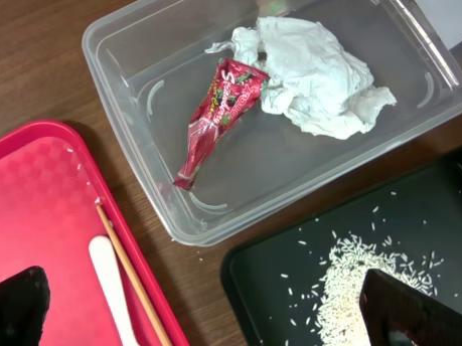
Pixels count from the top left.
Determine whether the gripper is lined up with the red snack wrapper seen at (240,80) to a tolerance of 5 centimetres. yes
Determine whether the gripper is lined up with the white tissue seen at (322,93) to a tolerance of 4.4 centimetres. no
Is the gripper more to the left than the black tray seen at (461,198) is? yes
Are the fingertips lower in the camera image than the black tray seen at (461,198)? Yes.
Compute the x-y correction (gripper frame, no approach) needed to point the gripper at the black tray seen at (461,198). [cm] In the gripper's frame, pointing the fingers straight at the black tray seen at (461,198) calls for a shift of 24.6 centimetres to the right and 8.8 centimetres down.
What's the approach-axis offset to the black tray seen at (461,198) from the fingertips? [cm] The black tray seen at (461,198): 19.9 centimetres.
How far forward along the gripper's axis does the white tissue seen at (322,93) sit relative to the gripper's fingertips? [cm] The white tissue seen at (322,93) is 20.3 centimetres ahead.
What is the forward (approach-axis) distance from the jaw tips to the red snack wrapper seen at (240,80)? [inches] Roughly 9.8 inches ahead of the tips.
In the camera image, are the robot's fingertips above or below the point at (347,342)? The robot's fingertips appear above the point at (347,342) in the camera image.
